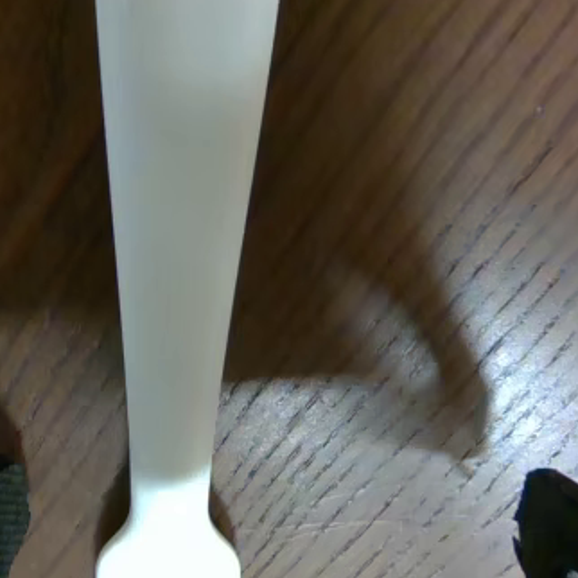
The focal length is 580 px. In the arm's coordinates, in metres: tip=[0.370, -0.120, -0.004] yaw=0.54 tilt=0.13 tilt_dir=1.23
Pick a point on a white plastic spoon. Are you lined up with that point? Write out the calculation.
White plastic spoon: at (187, 26)
Spot straight below the gripper: (261, 475)
Error right in the image: about -0.011 m
Error up in the image: about 0.072 m
Image right, in the arm's axes = (cos(yaw), sin(yaw)) = (cos(0.54), sin(0.54)) = (0.858, 0.514)
Image up, in the arm's axes = (-sin(yaw), cos(yaw)) = (-0.514, 0.858)
Move = error right * image right + error up * image up = -0.011 * (0.858, 0.514) + 0.072 * (-0.514, 0.858) = (-0.046, 0.056) m
New position = tip + move = (0.370, -0.120) + (-0.046, 0.056) = (0.324, -0.064) m
Length of the move = sqrt((-0.046)^2 + 0.056^2) = 0.072 m
Lined up (within 0.02 m)? 0.072 >= 0.02, so no
